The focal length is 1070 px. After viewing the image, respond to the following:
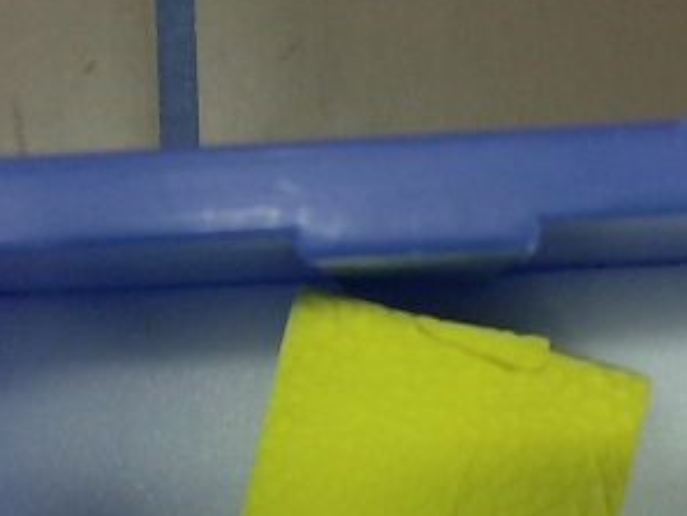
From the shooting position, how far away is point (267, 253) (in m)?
0.155

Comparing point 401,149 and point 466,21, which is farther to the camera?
point 466,21

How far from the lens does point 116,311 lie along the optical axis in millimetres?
236

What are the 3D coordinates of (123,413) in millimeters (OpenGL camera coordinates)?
(-48, -34, -236)

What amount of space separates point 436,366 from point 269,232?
52 millimetres

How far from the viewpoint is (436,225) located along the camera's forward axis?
13.0 centimetres

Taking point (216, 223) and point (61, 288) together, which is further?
point (61, 288)

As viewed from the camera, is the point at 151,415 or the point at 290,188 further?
the point at 151,415

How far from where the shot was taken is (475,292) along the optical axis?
233 mm

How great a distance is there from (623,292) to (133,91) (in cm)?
12.8

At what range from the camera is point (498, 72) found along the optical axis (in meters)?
0.260

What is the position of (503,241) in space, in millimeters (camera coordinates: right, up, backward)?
(19, 2, -130)

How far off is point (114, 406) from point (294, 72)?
9.1 centimetres

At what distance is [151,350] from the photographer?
23.6 cm

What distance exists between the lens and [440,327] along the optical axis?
6.84 inches

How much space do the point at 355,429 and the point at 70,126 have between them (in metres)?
0.132

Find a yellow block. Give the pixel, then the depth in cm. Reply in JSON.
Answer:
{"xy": [436, 500], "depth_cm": 17.2}

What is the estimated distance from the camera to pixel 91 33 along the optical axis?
0.886ft
